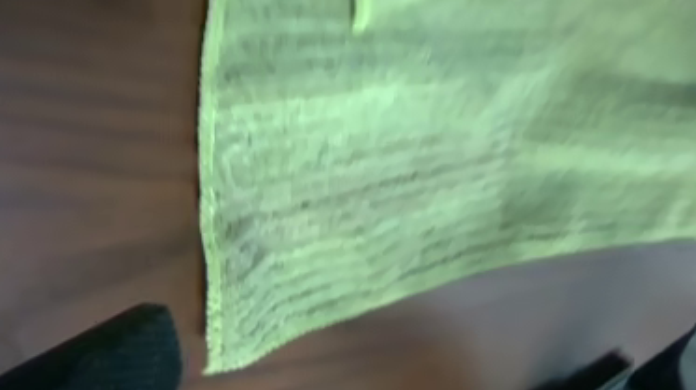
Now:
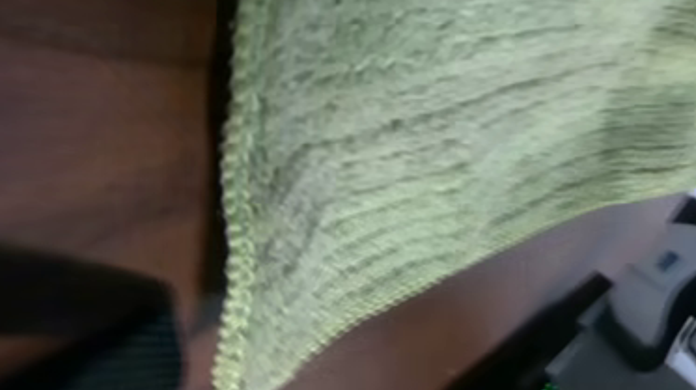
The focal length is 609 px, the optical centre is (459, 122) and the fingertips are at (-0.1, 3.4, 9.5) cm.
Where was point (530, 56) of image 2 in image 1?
[402, 161]
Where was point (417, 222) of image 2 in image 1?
[339, 267]
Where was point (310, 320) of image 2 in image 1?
[271, 324]
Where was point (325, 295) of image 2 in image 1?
[279, 310]
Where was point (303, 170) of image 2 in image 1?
[248, 228]
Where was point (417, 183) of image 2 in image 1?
[331, 240]
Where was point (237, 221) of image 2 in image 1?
[209, 248]
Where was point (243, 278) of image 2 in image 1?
[215, 281]
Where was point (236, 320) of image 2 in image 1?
[214, 304]
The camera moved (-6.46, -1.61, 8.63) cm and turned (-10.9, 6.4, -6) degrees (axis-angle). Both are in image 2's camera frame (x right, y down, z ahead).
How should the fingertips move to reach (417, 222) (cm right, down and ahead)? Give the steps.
In image 1: (339, 267)
Lens distortion: small
Corrected for the turn = (339, 267) rotated by (10.9, -6.4, 6) degrees = (262, 134)
Disparity in x = 262 - 417 = -155 px
Pixels from centre = 262 - 459 = -197 px
Depth = (focal length × move right - pixels from centre × move ahead) / disparity = (609 × (-6.46) - (-197) × 8.63) / (-155) = (-3934.14 - (-1700.11)) / (-155) = -2234.03 / (-155) = 14.4 cm
Right of the camera = (x - centre x) × depth / focal length = (417 - 459) × 14.4 / 609 = -1.0 cm
Down from the camera = (y - centre y) × depth / focal length = (222 - 122) × 14.4 / 609 = 2.4 cm
Offset = (right, down, depth) - fingertips = (-1.0, 2.4, 14.4) - (-0.1, 3.4, 9.5) = (-0.9, -1.0, 4.9) cm
Would closing now pinch that exact spot? no
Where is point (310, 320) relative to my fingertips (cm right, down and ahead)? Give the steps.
In image 1: (271, 324)
Lens distortion: small
Corrected for the turn = (271, 324) rotated by (10.9, -6.4, 6) degrees = (189, 184)
Disparity in y = 184 - 320 = -136 px
Pixels from centre = 184 - 122 = 62 px
Depth = (focal length × move down - pixels from centre × move ahead) / disparity = (609 × (-1.61) - 62 × 8.63) / (-136) = (-980.49 - 535.06) / (-136) = -1515.55 / (-136) = 11.1 cm
Right of the camera = (x - centre x) × depth / focal length = (310 - 459) × 11.1 / 609 = -2.7 cm
Down from the camera = (y - centre y) × depth / focal length = (320 - 122) × 11.1 / 609 = 3.6 cm
Offset = (right, down, depth) - fingertips = (-2.7, 3.6, 11.1) - (-0.1, 3.4, 9.5) = (-2.6, 0.2, 1.6) cm
Would closing now pinch that exact spot? maybe
